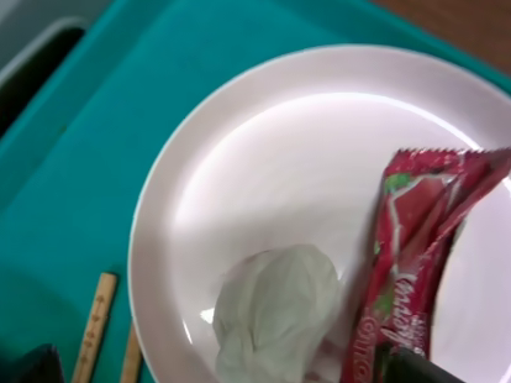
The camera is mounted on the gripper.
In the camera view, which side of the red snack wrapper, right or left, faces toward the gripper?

left

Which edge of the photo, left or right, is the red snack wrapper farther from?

left

